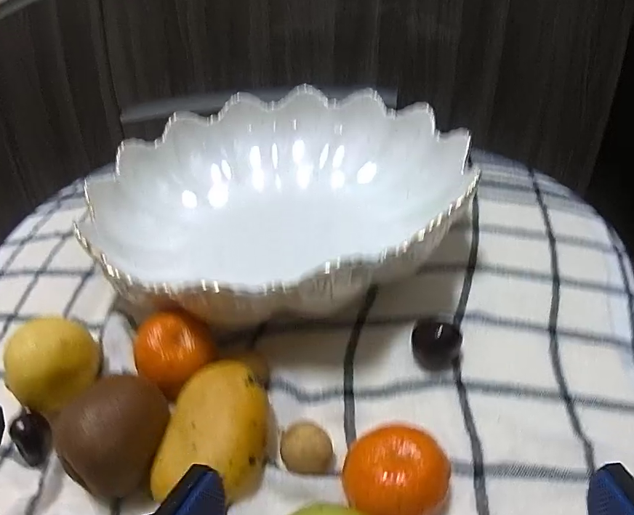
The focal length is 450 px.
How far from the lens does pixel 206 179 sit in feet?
1.32

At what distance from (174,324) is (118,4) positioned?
82.7 cm

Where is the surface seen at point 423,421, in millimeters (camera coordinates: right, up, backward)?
(53, -83, -211)

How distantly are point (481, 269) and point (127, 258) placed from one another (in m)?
0.25

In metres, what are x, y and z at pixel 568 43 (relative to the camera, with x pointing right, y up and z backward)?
(0.426, 0.419, -0.662)

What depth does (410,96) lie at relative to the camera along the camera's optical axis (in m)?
0.80

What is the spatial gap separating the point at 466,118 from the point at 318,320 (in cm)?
67.0

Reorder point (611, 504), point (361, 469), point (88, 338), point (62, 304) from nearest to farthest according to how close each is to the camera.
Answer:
point (611, 504), point (361, 469), point (88, 338), point (62, 304)

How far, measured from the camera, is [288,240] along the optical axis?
1.112 feet

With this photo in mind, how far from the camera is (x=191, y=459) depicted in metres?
0.17

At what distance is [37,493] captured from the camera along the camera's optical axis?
0.616ft

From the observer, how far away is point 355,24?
730 mm

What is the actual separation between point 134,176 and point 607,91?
2.622 ft

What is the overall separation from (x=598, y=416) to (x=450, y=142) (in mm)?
226

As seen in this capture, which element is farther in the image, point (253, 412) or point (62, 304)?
point (62, 304)

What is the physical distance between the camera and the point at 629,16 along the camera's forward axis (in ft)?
1.88

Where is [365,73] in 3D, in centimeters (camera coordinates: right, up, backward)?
(7.6, 34.6, -78.6)

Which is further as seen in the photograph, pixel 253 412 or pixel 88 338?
pixel 88 338

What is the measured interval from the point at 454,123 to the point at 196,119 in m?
0.56

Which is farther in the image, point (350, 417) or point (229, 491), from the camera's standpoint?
point (350, 417)

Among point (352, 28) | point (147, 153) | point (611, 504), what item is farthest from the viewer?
point (352, 28)

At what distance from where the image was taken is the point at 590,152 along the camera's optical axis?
0.78m

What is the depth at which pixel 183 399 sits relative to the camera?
0.656 feet
